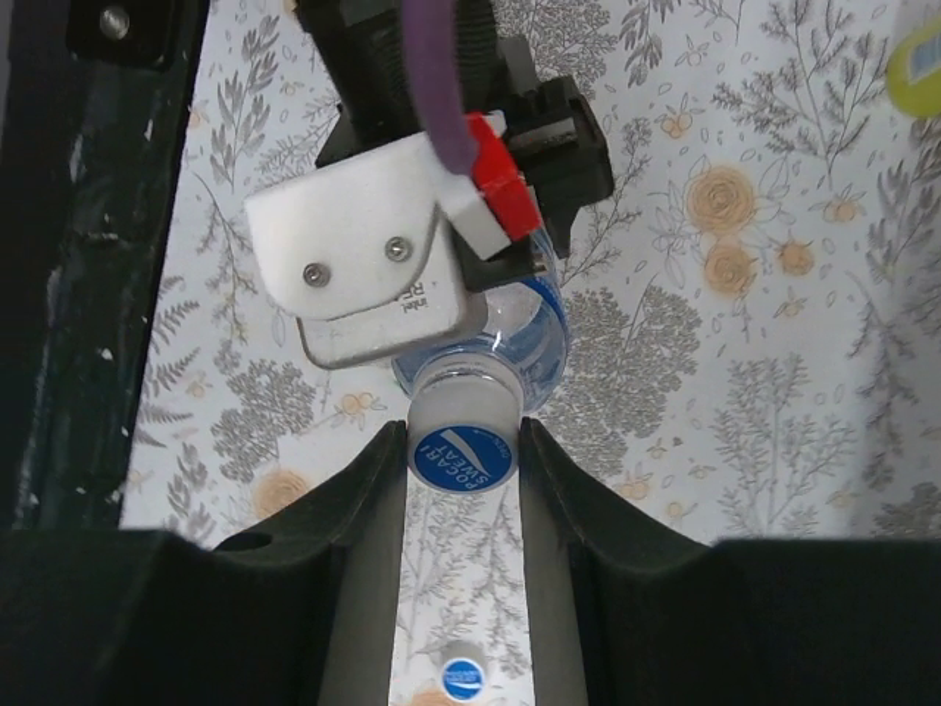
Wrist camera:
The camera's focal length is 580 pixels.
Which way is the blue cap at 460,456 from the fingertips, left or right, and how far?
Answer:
Left 1 mm.
